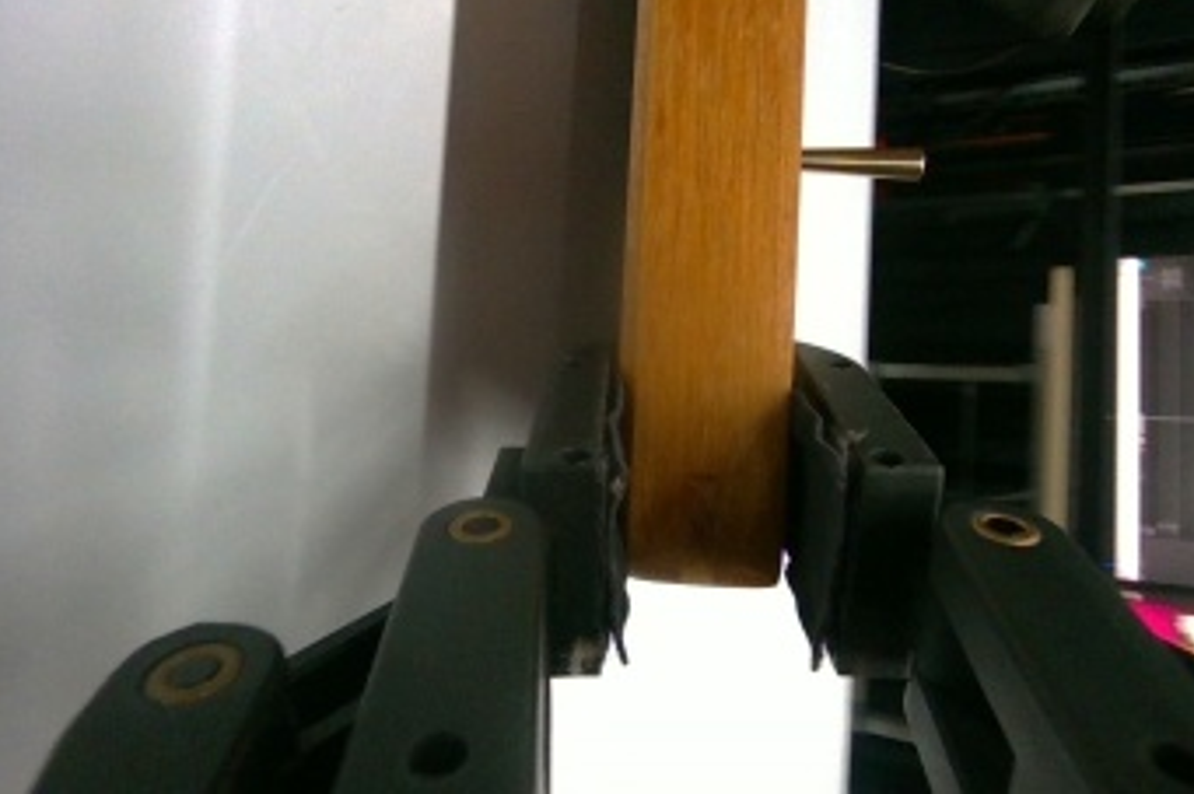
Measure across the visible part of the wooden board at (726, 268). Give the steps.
True size ≈ 2.1 cm
Opposite edges: (624, 264), (792, 271)
Size in the image = √((792 − 624)² + (271 − 264)²) = 168 px
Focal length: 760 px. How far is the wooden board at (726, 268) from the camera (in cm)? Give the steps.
Depth = focal length × true size / size in the image = 760 × 2.1 / 168 = 9.5 cm
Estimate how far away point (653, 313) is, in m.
0.096
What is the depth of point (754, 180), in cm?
9.7
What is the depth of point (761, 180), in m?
0.097
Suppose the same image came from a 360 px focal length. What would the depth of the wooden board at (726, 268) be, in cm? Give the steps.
Depth = focal length × true size / size in the image = 360 × 2.1 / 168 = 4.5 cm
